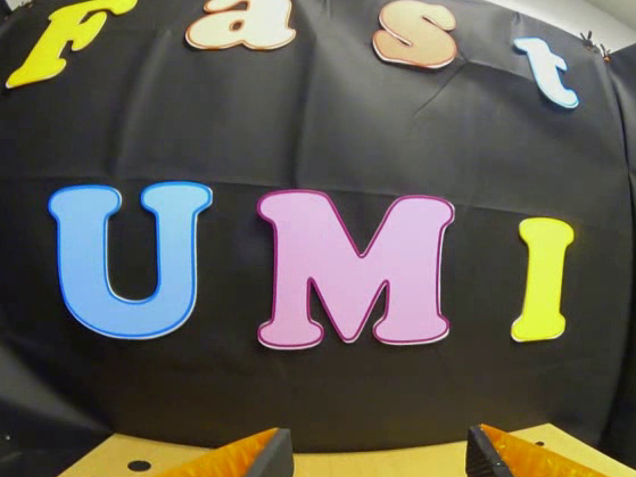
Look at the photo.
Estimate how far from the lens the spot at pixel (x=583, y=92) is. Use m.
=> Roughly 0.776 m.
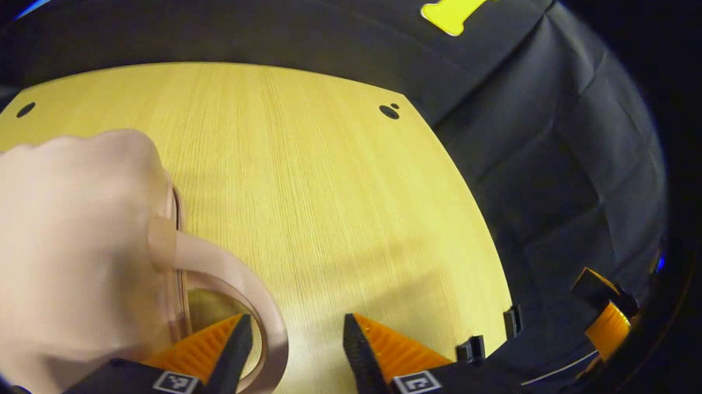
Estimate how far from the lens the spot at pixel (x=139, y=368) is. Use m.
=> Roughly 0.043 m.
